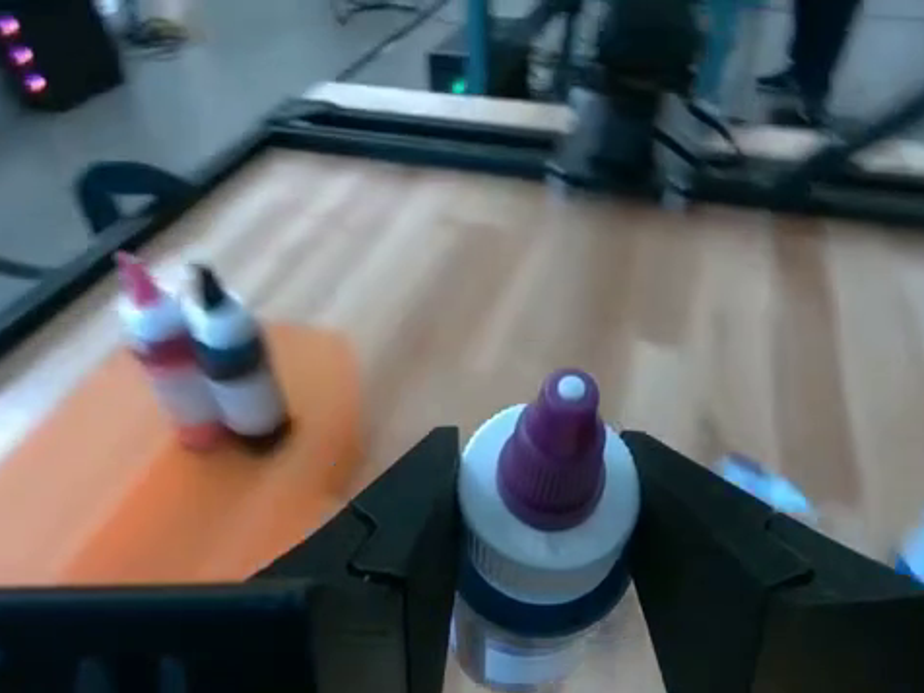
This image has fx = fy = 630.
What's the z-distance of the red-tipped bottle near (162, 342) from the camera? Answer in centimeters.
Close to 30.8 cm.
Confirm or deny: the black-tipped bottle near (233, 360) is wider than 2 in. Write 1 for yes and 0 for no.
0
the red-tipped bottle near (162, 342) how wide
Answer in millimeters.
Around 27 mm, I'd say.
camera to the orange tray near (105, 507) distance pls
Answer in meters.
Approximately 0.334 m.
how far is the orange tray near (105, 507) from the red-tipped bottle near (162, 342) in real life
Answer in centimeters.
Straight line: 10.2 cm.
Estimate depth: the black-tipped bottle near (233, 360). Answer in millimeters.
309 mm from the camera.
